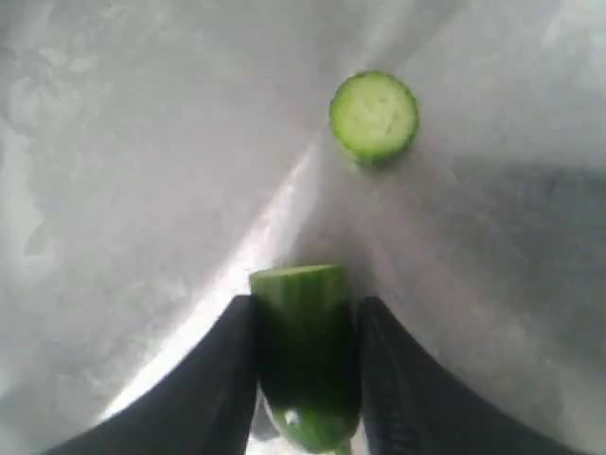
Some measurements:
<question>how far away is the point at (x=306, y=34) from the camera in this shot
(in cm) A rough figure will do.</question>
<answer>Approximately 15 centimetres.</answer>
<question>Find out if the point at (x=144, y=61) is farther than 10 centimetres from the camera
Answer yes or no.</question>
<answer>yes</answer>
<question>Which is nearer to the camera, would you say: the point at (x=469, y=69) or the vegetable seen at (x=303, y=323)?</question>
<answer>The vegetable seen at (x=303, y=323) is nearer.</answer>
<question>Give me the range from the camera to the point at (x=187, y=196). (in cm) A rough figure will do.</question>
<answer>Roughly 15 centimetres from the viewpoint.</answer>
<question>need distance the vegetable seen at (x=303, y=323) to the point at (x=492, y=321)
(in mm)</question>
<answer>About 57 millimetres, straight-line.</answer>
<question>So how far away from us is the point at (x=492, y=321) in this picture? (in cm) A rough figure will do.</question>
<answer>13 centimetres from the camera.</answer>
